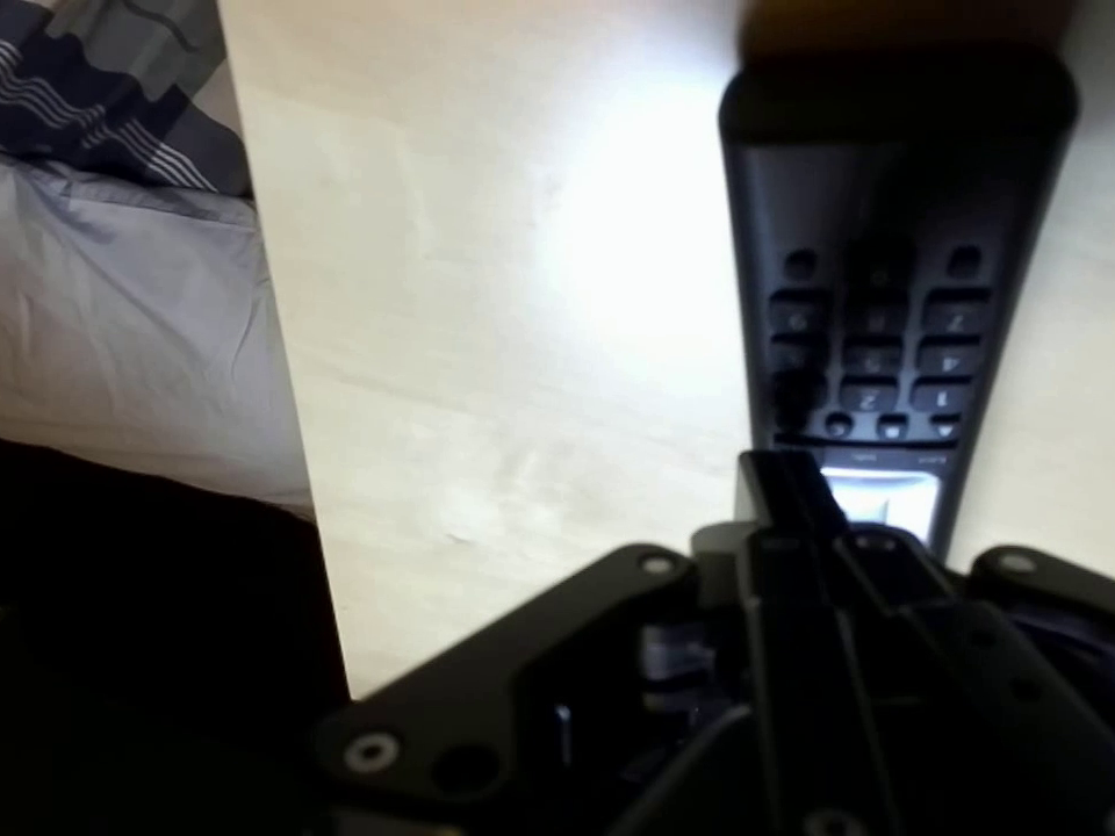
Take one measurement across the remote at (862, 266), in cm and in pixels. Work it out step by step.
Physical span ≈ 4.9 cm
Edges: (733, 228), (1012, 311)
Span in the image = √((1012 - 733)² + (311 - 228)²) = 291 px
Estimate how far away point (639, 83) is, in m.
0.148
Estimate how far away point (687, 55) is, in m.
0.143
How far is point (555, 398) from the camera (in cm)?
21.9
